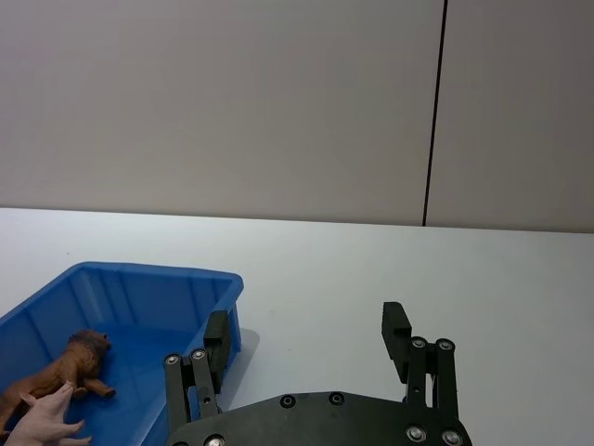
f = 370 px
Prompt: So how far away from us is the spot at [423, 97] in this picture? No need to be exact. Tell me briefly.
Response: Maybe 47 cm.

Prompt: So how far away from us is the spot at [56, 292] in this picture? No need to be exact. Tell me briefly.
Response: Depth: 33 cm.

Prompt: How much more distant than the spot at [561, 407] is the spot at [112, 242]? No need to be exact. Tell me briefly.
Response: Roughly 28 cm.

